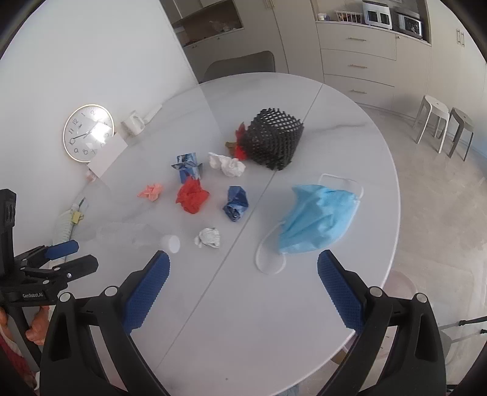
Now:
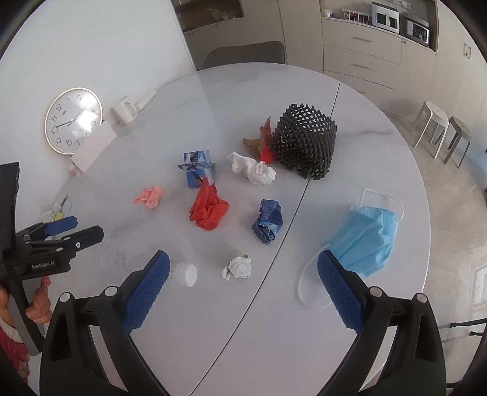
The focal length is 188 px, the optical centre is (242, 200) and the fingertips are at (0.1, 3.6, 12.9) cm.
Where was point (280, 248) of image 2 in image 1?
[245, 225]
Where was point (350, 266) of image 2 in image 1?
[296, 236]
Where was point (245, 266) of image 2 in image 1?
[212, 235]
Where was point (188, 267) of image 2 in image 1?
[171, 237]
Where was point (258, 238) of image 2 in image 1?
[227, 217]
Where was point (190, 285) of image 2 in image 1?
[174, 252]
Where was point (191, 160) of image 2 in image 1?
[182, 161]
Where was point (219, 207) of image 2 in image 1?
[199, 195]
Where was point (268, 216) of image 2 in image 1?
[233, 198]
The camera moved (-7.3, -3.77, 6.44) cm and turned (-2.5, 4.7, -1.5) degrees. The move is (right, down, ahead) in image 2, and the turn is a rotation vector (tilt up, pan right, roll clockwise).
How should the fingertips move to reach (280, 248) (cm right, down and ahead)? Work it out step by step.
Match in image 1: (245, 225)
Lens distortion: small
Corrected for the turn = (245, 225) rotated by (2.5, -4.7, 1.5) degrees = (229, 217)
Parallax in x = 229 - 280 = -51 px
Pixels from centre = 229 - 242 = -13 px
Depth = (focal length × move right - pixels from centre × move ahead) / parallax = (188 × (-7.3) - (-13) × 6.44) / (-51) = (-1372.4 - (-83.72)) / (-51) = -1288.68 / (-51) = 25.3 cm
Right of the camera ≈ 5.2 cm
Down from the camera ≈ 6.6 cm
Offset = (right, down, depth) - fingertips = (5.2, 6.6, 25.3) - (0.1, 3.6, 12.9) = (5.1, 3.0, 12.4) cm
Between the fingers? no
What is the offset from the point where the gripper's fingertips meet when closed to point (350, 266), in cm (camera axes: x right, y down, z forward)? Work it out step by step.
Match in image 1: (296, 236)
Lens distortion: too large to triangulate
Depth ≈ 17.9 cm
Right of the camera ≈ 12.3 cm
Down from the camera ≈ 7.5 cm
Offset = (right, down, depth) - fingertips = (12.3, 7.5, 17.9) - (0.1, 3.6, 12.9) = (12.2, 3.9, 5.0) cm
Between the fingers? no
